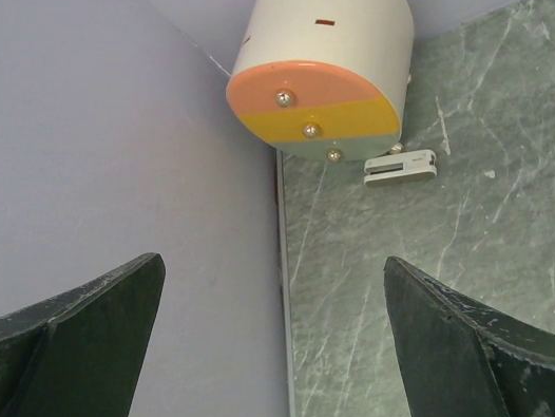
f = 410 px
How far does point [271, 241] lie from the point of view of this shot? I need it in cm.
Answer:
Around 71 cm.
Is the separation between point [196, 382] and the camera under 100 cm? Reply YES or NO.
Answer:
YES.
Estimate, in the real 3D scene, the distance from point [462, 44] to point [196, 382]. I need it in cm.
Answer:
My estimate is 62 cm.
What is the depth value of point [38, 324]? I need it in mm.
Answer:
About 86 mm.
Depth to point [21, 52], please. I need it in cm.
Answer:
The depth is 40 cm.
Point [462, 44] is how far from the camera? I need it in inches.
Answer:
That's 25 in.
